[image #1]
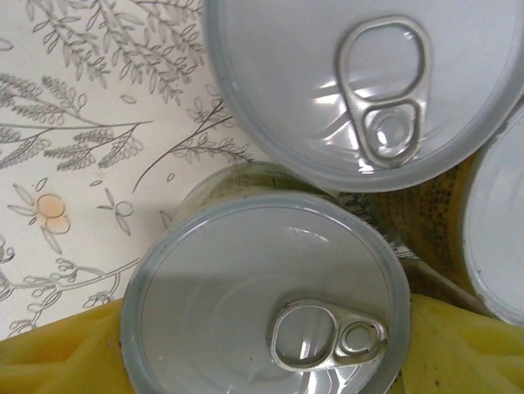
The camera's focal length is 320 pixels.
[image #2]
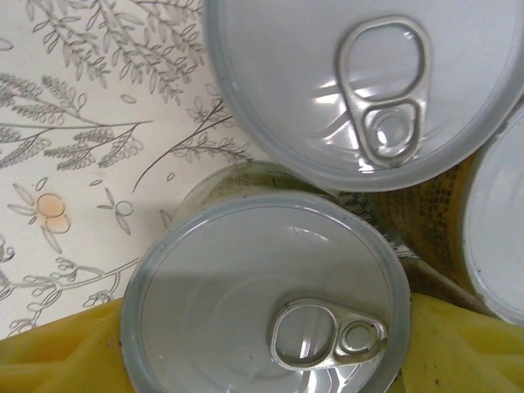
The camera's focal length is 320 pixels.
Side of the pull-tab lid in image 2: right.
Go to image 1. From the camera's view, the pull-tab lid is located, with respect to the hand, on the right.
